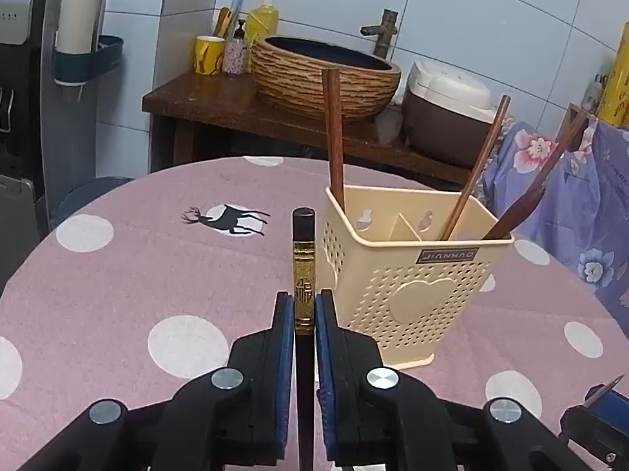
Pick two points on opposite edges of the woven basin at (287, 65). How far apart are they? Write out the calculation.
Physical span ≈ 34.3 cm
Opposite edges: (251, 62), (391, 97)
Span in pixels = √((391 - 251)² + (97 - 62)²) = 144 px
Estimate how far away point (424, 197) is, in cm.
31.6
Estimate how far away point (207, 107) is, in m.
0.841
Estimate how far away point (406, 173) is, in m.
0.896
